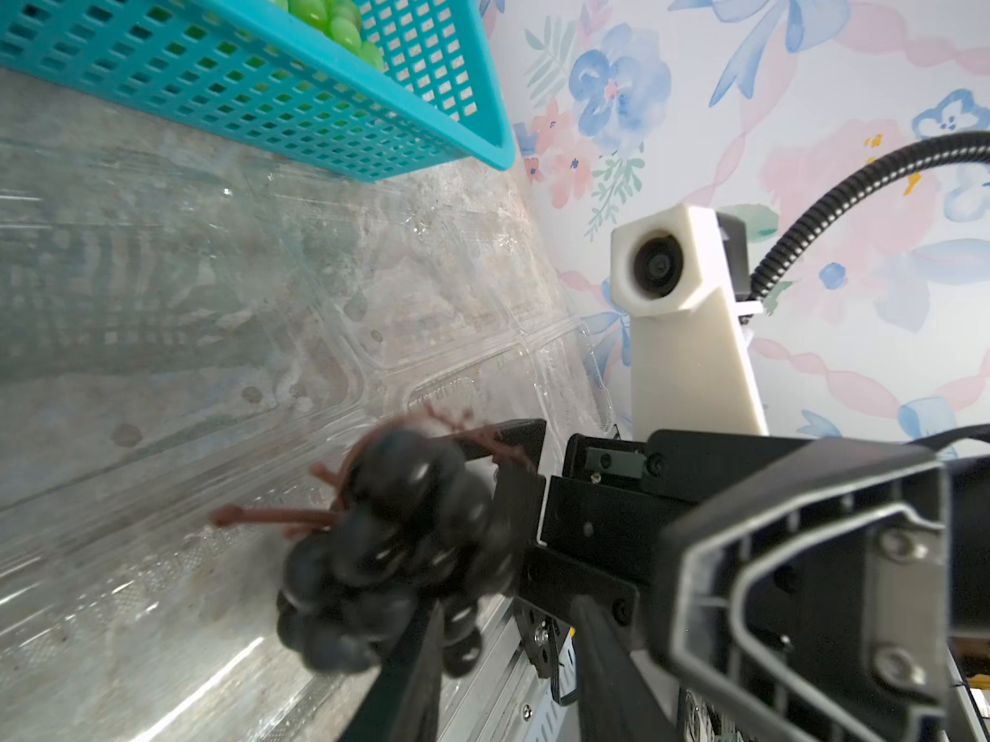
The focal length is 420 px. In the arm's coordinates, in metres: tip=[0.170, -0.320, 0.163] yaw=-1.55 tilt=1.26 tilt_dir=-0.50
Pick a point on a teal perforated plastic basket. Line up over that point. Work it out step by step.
Teal perforated plastic basket: pixel (220, 65)
Spot straight below the gripper: (199, 620)
Offset right in the picture ≈ -0.080 m (as if seen from straight overhead; perspective puts the point's pixel right of the landing spot)
Offset up in the picture ≈ 0.175 m
Picture right, in the arm's axes = (cos(yaw), sin(yaw)) = (cos(-1.55), sin(-1.55)) = (0.021, -1.000)
Picture up, in the arm's axes = (-sin(yaw), cos(yaw)) = (1.000, 0.021)
Move = offset right × picture right + offset up × picture up = -0.080 × (0.021, -1.000) + 0.175 × (1.000, 0.021) = (0.173, 0.084) m
Goal = tip + move = (0.170, -0.320) + (0.173, 0.084) = (0.343, -0.236) m
Length of the move = √(0.173² + 0.084²) = 0.192 m
Already lined up (within 0.02 m)? 0.192 ≥ 0.02, so no
